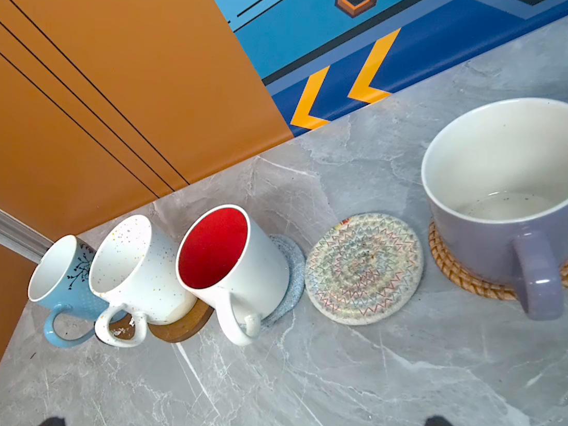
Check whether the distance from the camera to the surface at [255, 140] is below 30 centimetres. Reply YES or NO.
NO

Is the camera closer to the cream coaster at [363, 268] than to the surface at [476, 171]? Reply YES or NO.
NO

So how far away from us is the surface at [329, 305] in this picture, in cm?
31.6 centimetres

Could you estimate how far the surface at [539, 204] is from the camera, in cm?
27.7 centimetres

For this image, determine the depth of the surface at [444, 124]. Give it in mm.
378 millimetres

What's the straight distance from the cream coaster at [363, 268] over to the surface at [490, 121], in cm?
14.2 centimetres

